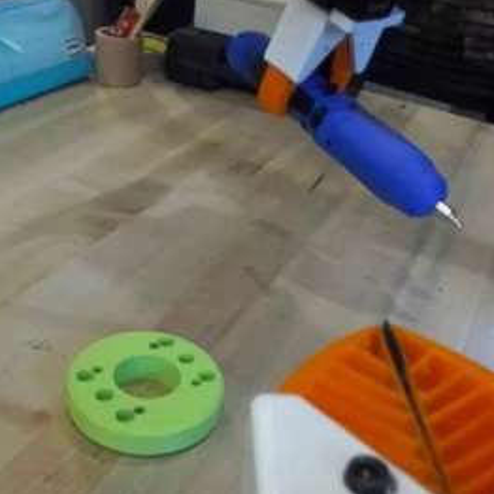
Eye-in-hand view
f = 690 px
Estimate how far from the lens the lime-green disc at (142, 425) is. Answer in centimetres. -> 37.2 cm.
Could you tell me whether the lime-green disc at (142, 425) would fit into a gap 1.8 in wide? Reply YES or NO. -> NO.
